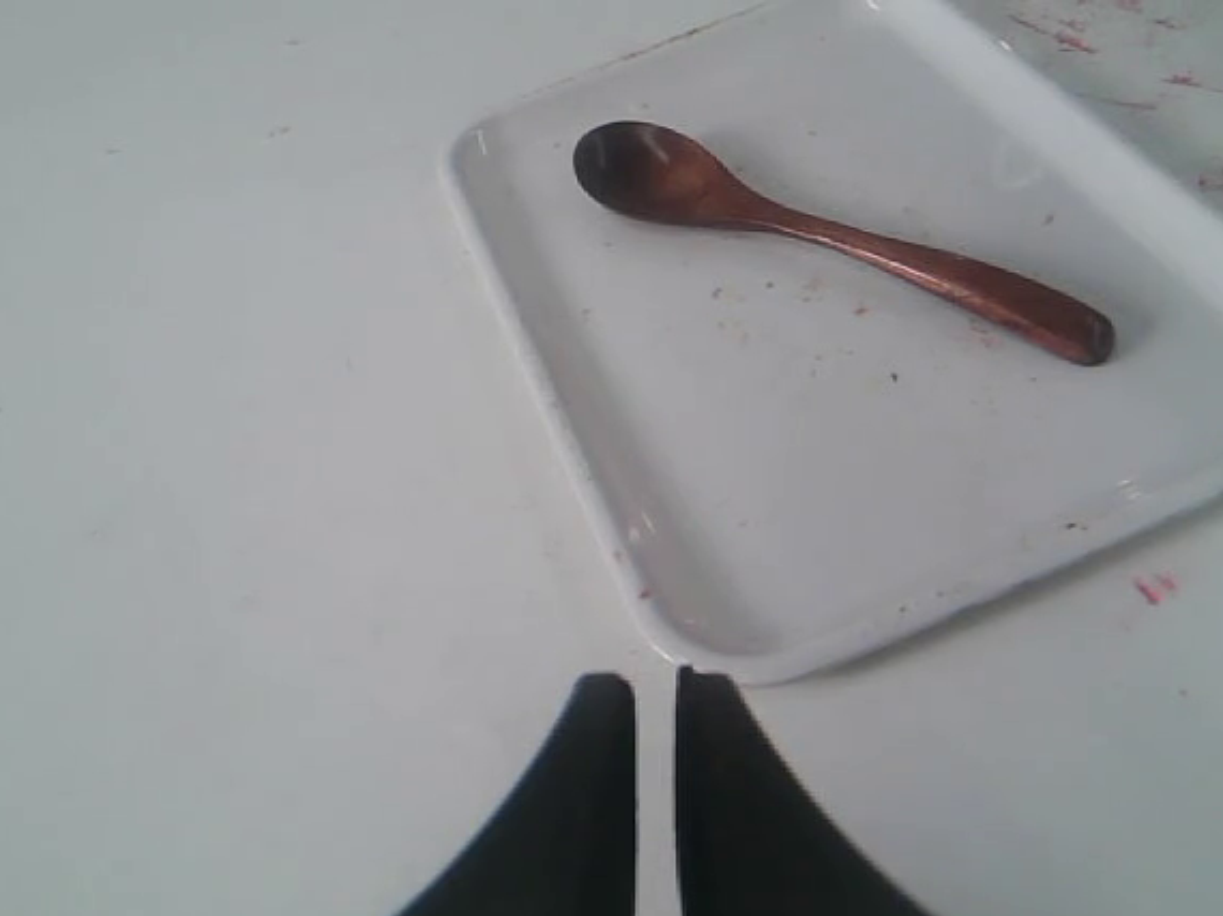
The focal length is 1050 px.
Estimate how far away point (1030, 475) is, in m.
0.347
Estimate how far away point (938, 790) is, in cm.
28.5
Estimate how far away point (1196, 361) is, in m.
0.368
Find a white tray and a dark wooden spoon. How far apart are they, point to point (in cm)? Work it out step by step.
White tray: pixel (857, 539), depth ≈ 34.0 cm
Dark wooden spoon: pixel (835, 239), depth ≈ 41.7 cm
Offset in the image plane ≈ 11.3 cm
Depth offset = 41.7 − 34.0 = 7.7 cm
Total distance = √(offset in the image plane² + depth offset²) = √(11.3² + 7.7²) = 13.7 cm
